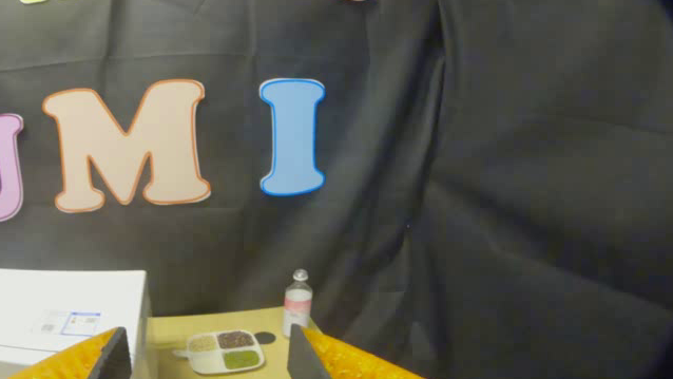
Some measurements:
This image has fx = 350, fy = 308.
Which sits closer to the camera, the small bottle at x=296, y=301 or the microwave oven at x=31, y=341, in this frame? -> The microwave oven.
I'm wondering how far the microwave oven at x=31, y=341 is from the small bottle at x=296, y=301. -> 52.4 centimetres.
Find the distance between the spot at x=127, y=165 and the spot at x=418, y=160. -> 71.7 centimetres.
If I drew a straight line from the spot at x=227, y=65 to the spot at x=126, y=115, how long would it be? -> 25.0 centimetres.
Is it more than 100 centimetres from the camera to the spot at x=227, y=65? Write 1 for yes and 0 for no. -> 0
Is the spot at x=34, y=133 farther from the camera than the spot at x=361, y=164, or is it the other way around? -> The spot at x=361, y=164.
